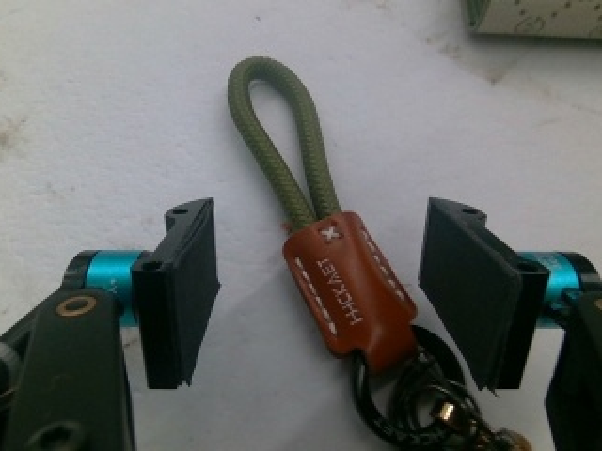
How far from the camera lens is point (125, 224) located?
0.122m

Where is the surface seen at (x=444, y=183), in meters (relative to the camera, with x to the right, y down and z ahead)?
(0.044, -0.013, 0.127)

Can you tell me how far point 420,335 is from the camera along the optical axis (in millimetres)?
106

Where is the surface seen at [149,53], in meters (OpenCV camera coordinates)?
(-0.057, -0.065, 0.151)

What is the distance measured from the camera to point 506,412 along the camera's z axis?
0.331 feet

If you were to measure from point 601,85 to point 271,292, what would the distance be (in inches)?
5.21

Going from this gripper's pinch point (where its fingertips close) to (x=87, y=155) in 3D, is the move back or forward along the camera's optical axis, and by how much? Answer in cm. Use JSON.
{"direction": "forward", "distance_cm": 1.8}

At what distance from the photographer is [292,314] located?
0.110m

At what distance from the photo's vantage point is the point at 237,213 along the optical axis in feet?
0.404

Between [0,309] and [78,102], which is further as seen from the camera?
[78,102]

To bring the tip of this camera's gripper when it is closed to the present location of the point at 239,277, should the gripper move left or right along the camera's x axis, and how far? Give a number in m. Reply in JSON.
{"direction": "left", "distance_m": 0.022}

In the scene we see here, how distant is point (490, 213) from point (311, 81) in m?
0.074

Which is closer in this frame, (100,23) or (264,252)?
(264,252)

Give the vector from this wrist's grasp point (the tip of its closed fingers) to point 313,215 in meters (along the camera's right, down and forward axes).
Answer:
(-0.001, -0.011, 0.006)

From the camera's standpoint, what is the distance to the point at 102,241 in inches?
4.71

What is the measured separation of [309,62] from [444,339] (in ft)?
0.340

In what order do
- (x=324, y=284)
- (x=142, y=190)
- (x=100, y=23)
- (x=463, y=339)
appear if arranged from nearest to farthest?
(x=463, y=339)
(x=324, y=284)
(x=142, y=190)
(x=100, y=23)

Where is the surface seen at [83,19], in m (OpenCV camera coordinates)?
(-0.087, -0.083, 0.159)

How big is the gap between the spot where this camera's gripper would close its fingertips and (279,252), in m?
0.012

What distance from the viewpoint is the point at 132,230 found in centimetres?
12.1

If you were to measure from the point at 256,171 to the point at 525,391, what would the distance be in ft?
0.310

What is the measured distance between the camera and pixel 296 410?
101 millimetres

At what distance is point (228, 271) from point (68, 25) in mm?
125

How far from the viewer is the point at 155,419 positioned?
10.0 cm

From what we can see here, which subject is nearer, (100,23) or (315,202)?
(315,202)

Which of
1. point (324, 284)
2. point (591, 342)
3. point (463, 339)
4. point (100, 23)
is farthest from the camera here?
point (100, 23)

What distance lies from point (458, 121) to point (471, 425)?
0.301 feet
